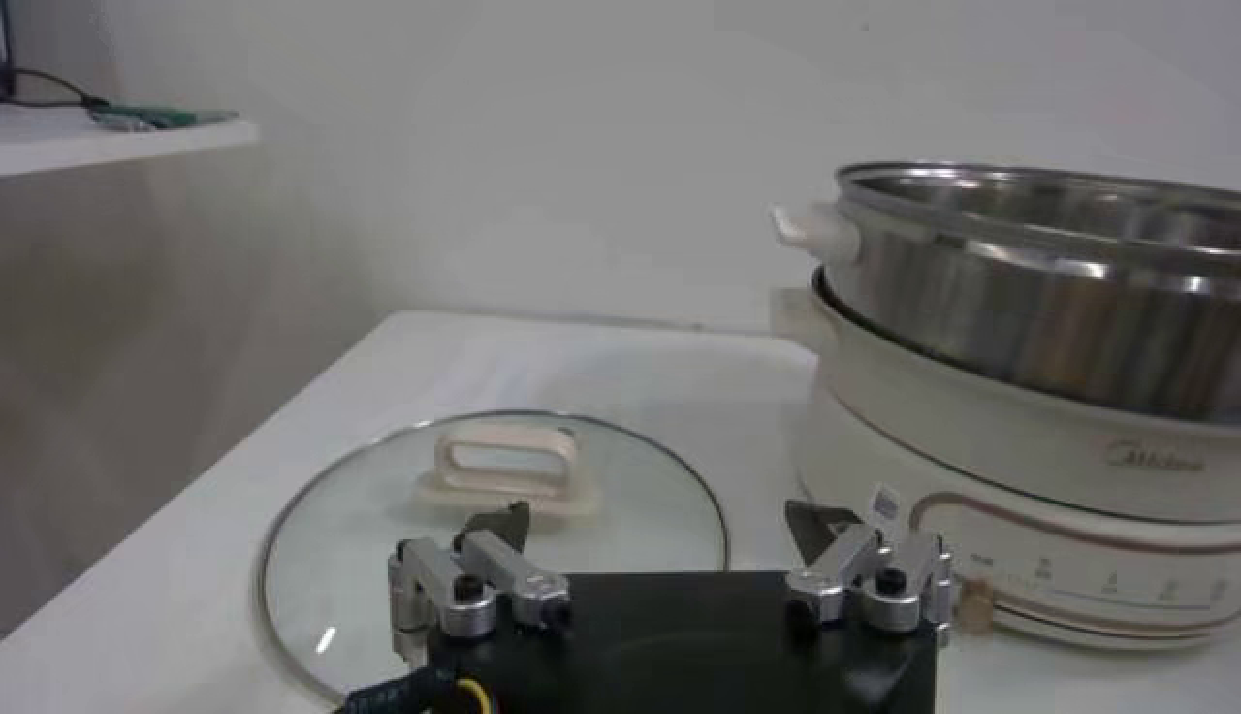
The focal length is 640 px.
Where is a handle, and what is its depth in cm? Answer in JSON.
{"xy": [817, 231], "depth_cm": 36.8}
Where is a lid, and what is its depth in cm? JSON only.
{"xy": [627, 517], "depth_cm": 42.7}
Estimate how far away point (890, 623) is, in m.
0.15
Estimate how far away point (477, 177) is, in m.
0.70
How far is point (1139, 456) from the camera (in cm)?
28.5
